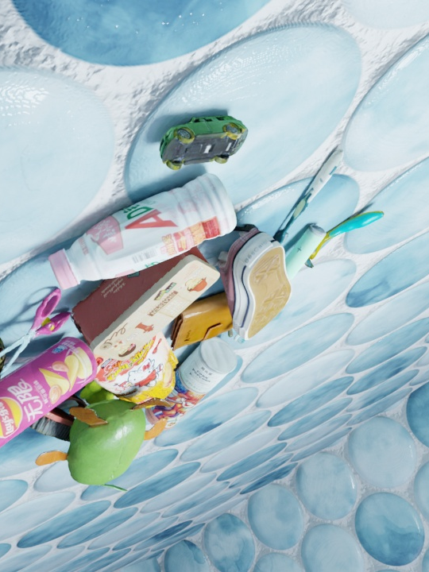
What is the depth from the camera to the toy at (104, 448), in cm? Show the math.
Opposite edges: (36, 463), (172, 405)
Physical size parallel to the image plane ≈ 22.7 cm
Size in pixels = √((172 - 36)² + (463 - 405)²) = 148 px
Focal length ≈ 730 px
Depth = focal length × physical size / size in pixels = 730 × 22.7 / 148 = 112.0 cm
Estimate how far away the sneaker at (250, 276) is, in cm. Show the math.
Opposite edges: (244, 231), (265, 326)
Physical size parallel to the image plane ≈ 12.7 cm
Size in pixels = √((265 - 244)² + (326 - 231)²) = 97 px
Depth = focal length × physical size / size in pixels = 730 × 12.7 / 97 = 95.6 cm
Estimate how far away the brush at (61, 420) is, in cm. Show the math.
Opposite edges: (75, 395), (54, 437)
Physical size parallel to the image plane ≈ 7.3 cm
Size in pixels = √((75 - 54)² + (437 - 395)²) = 47 px
Depth = focal length × physical size / size in pixels = 730 × 7.3 / 47 = 113.4 cm
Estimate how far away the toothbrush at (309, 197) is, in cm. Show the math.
Opposite edges: (342, 149), (276, 240)
Physical size parallel to the image plane ≈ 14.5 cm
Size in pixels = √((342 - 276)² + (240 - 149)²) = 112 px
Depth = focal length × physical size / size in pixels = 730 × 14.5 / 112 = 94.5 cm
